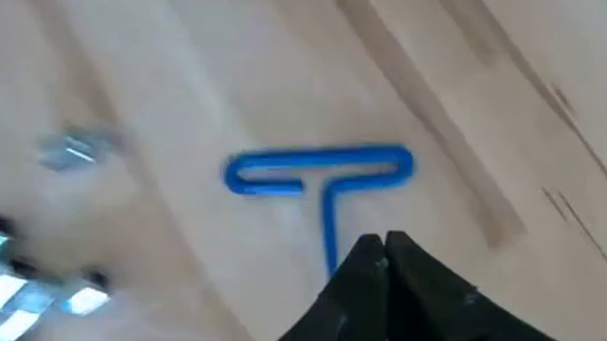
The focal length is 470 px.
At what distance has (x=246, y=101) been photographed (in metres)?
0.210

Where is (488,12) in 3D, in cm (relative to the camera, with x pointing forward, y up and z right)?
(20.9, 7.3, 8.5)

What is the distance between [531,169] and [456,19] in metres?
0.075

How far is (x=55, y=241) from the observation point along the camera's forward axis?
20.5cm

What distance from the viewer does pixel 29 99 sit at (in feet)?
0.707

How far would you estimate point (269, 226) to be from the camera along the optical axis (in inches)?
7.91

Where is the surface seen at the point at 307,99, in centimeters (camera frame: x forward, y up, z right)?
(20.8, 3.1, 0.2)

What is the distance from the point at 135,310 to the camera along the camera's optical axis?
19.9 centimetres

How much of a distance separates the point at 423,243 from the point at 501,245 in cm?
3.3

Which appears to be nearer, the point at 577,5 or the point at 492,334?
the point at 492,334

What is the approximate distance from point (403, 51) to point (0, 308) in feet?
0.648

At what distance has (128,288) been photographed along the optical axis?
7.90 inches

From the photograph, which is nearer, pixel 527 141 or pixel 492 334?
pixel 492 334

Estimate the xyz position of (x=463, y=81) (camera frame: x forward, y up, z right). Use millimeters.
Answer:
(205, 40, 72)

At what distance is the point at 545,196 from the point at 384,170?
0.233 ft

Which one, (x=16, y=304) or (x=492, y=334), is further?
(x=16, y=304)

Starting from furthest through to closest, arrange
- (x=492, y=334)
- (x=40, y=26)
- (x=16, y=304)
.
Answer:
(x=40, y=26) > (x=16, y=304) > (x=492, y=334)

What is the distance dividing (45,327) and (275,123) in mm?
129

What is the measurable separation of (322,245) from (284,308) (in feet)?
0.102

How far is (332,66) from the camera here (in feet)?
0.688

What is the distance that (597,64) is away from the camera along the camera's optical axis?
20.3 centimetres

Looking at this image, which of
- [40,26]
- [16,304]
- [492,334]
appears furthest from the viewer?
[40,26]

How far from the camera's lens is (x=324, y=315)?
0.067 meters
